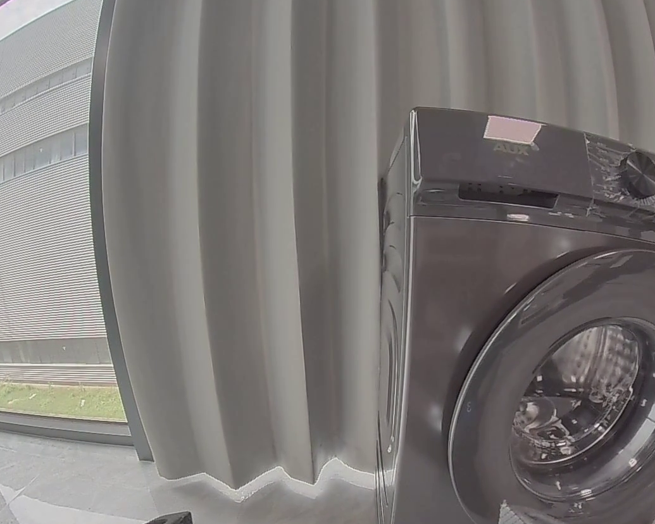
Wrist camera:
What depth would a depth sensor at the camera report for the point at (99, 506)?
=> about 66.9 cm
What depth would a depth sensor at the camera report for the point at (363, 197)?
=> about 75.5 cm
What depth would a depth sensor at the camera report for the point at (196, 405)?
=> about 80.8 cm
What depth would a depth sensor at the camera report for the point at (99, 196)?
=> about 83.3 cm
